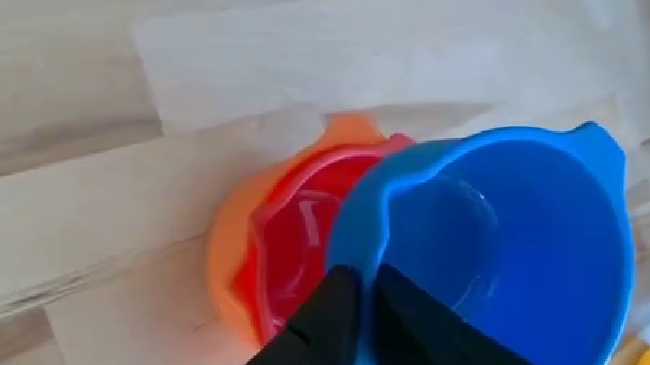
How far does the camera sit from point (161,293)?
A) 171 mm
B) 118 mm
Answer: A) 171 mm
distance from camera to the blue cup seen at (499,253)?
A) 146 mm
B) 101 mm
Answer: A) 146 mm
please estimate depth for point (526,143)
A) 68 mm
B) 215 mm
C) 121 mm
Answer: C) 121 mm
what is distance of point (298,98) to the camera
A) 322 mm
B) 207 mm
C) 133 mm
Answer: B) 207 mm
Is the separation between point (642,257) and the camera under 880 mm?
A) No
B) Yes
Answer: B) Yes
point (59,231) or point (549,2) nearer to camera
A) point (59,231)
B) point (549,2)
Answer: A) point (59,231)
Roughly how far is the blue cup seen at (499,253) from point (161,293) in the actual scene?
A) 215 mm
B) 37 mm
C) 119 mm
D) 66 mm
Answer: C) 119 mm
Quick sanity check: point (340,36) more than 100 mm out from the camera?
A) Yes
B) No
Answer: A) Yes
